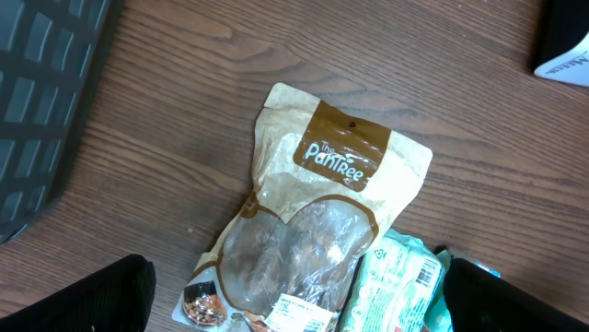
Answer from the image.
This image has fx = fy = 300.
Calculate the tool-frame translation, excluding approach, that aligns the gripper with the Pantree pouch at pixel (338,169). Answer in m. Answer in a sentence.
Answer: Aligning the claw with the Pantree pouch at pixel (338,169) in gripper coordinates takes 0.036 m to the right and 0.040 m down.
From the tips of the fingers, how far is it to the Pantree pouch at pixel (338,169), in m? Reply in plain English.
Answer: Straight-line range from the fingertips to the Pantree pouch at pixel (338,169): 0.163 m.
